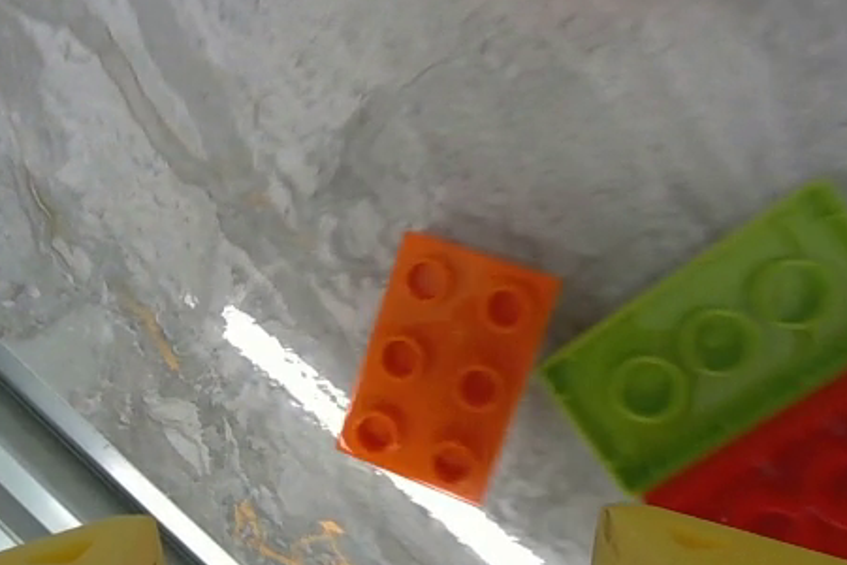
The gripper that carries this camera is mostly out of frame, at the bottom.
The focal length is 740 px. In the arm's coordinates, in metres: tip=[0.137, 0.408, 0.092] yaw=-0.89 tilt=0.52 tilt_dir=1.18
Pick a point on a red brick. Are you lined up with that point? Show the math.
Red brick: at (819, 471)
Going straight down, the gripper lands at: (447, 449)
Error right in the picture ≈ 0.066 m
Error up in the picture ≈ -0.002 m
Picture right, in the arm's axes = (cos(yaw), sin(yaw)) = (cos(-0.89), sin(-0.89)) = (0.629, -0.777)
Picture up, in the arm's axes = (-sin(yaw), cos(yaw)) = (0.777, 0.629)
Move = error right * picture right + error up * picture up = 0.066 * (0.629, -0.777) + (-0.002) * (0.777, 0.629) = (0.040, -0.053) m
Goal = tip + move = (0.137, 0.408) + (0.040, -0.053) = (0.177, 0.355) m
Distance to move = sqrt(0.040^2 + (-0.053)^2) = 0.066 m
Lined up (within 0.02 m)? 0.066 >= 0.02, so no
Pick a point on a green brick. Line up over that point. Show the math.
Green brick: at (733, 334)
Going straight down, the gripper lands at: (447, 449)
Error right in the picture ≈ 0.054 m
Error up in the picture ≈ 0.022 m
Picture right, in the arm's axes = (cos(yaw), sin(yaw)) = (cos(-0.89), sin(-0.89)) = (0.629, -0.777)
Picture up, in the arm's axes = (-sin(yaw), cos(yaw)) = (0.777, 0.629)
Move = error right * picture right + error up * picture up = 0.054 * (0.629, -0.777) + 0.022 * (0.777, 0.629) = (0.051, -0.028) m
Goal = tip + move = (0.137, 0.408) + (0.051, -0.028) = (0.188, 0.380) m
Distance to move = sqrt(0.051^2 + (-0.028)^2) = 0.058 m
Lined up already (within 0.02 m)? 0.058 >= 0.02, so no
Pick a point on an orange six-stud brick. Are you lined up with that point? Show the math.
Orange six-stud brick: at (450, 368)
Going straight down, the gripper lands at: (447, 449)
Error right in the picture ≈ 0.001 m
Error up in the picture ≈ 0.016 m
Picture right, in the arm's axes = (cos(yaw), sin(yaw)) = (cos(-0.89), sin(-0.89)) = (0.629, -0.777)
Picture up, in the arm's axes = (-sin(yaw), cos(yaw)) = (0.777, 0.629)
Move = error right * picture right + error up * picture up = 0.001 * (0.629, -0.777) + 0.016 * (0.777, 0.629) = (0.013, 0.009) m
Goal = tip + move = (0.137, 0.408) + (0.013, 0.009) = (0.150, 0.417) m
Distance to move = sqrt(0.013^2 + 0.009^2) = 0.016 m
Lined up (within 0.02 m)? 0.016 < 0.02, so yes
